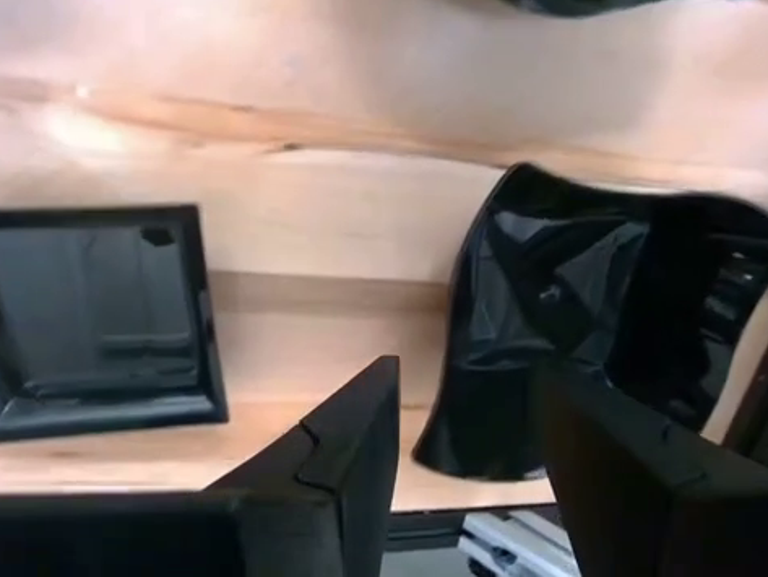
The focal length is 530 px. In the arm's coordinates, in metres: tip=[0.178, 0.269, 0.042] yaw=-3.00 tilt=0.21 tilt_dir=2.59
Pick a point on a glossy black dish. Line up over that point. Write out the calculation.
Glossy black dish: at (59, 293)
Going straight down, the gripper lands at: (428, 266)
Offset right in the picture ≈ -0.096 m
Offset up in the picture ≈ 0.005 m (as if seen from straight overhead; perspective puts the point's pixel below the landing spot)
Picture right, in the arm's axes = (cos(yaw), sin(yaw)) = (cos(-3.00), sin(-3.00)) = (-0.990, -0.141)
Picture up, in the arm's axes = (-sin(yaw), cos(yaw)) = (0.141, -0.990)
Move = offset right × picture right + offset up × picture up = -0.096 × (-0.990, -0.141) + 0.005 × (0.141, -0.990) = (0.096, 0.009) m
Goal = tip + move = (0.178, 0.269) + (0.096, 0.009) = (0.274, 0.278) m
Distance to move = √(0.096² + 0.009²) = 0.096 m
Lined up before moving (within 0.02 m)? 0.096 ≥ 0.02, so no
